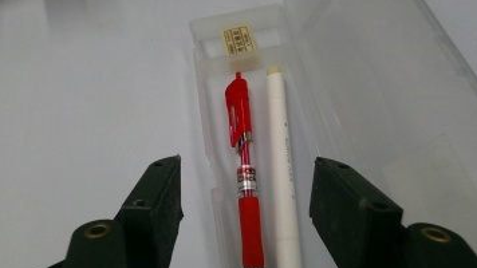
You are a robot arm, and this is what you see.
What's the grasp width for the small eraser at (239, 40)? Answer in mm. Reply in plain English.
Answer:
For the small eraser at (239, 40), the width is 22 mm.
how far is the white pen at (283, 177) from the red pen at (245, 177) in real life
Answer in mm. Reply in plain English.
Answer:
The real-world distance between the red pen at (245, 177) and the white pen at (283, 177) is approximately 22 mm.
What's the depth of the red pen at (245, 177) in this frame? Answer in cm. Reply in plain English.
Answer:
Measured from the camera, the red pen at (245, 177) is 17.0 cm away.
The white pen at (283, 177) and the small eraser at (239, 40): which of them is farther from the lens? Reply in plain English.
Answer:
Between the white pen at (283, 177) and the small eraser at (239, 40), the one lying at greater depth is the small eraser.
